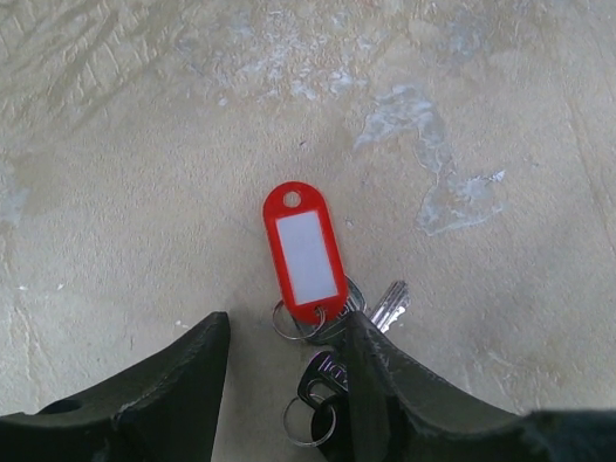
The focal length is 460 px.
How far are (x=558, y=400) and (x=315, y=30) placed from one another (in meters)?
0.16

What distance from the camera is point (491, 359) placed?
15.7 cm

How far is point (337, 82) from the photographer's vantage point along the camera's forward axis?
16.5 cm

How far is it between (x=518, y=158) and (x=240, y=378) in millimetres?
126

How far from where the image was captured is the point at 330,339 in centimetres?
15.3

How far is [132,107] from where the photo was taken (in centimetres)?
15.9

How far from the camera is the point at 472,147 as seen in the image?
6.52 inches

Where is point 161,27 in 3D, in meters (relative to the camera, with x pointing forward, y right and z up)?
(0.163, -0.052, 0.072)

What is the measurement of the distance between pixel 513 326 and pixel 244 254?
9.8 cm

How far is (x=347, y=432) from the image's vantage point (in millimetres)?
147

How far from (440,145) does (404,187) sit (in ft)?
0.07

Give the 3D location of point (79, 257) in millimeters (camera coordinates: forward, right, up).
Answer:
(152, -77, -9)

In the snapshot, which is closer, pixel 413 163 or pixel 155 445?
pixel 155 445

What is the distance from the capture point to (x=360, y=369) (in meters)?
0.10

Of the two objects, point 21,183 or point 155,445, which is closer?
point 155,445

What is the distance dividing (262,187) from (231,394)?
0.07m

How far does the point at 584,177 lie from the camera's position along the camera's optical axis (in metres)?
0.17

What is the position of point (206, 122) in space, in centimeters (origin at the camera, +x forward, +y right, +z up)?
(16.0, -3.5, 3.8)

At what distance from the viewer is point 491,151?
0.17m

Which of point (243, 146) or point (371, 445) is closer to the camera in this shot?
point (371, 445)

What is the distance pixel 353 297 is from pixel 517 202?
69 millimetres
